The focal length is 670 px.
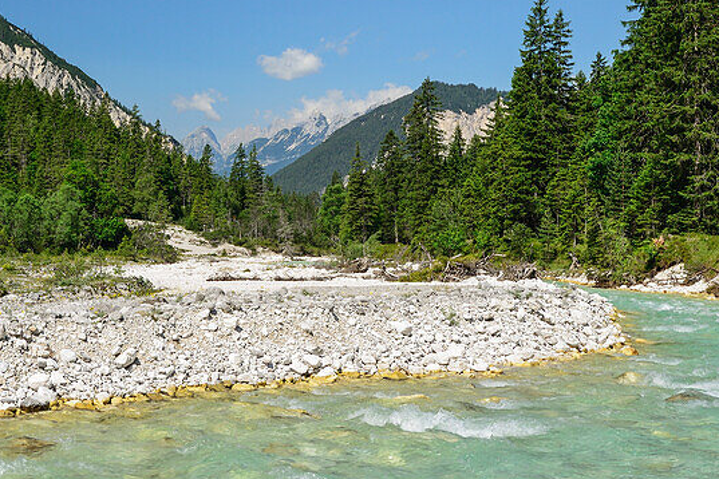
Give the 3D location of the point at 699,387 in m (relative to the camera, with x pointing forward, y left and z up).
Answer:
(13.28, -6.29, -2.73)

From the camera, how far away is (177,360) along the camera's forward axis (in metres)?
12.9

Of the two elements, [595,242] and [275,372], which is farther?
[595,242]

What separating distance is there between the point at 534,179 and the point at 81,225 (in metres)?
43.9

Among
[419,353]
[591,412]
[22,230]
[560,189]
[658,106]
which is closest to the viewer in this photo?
[591,412]

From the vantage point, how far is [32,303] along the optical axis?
58.0 feet

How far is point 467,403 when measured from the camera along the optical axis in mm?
11773

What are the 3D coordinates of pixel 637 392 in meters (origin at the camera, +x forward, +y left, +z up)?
(12.81, -4.99, -2.76)

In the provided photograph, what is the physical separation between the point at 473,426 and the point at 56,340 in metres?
7.98

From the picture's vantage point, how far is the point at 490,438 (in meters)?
9.84

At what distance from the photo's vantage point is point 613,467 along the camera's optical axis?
8.76m

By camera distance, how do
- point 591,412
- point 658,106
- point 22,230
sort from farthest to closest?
point 22,230 > point 658,106 > point 591,412

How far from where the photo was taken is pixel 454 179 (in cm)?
7787

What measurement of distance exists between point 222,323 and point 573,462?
8.64m

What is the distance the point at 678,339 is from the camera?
62.6 ft

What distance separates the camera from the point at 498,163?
183 feet

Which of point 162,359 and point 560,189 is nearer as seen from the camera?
point 162,359

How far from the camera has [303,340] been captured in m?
15.0

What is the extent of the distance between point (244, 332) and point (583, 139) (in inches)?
1642

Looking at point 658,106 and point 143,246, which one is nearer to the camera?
point 658,106

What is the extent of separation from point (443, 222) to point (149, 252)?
29.5 meters

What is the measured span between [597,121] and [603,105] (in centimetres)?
274

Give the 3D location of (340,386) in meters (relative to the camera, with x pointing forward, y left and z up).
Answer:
(12.88, 0.40, -2.77)
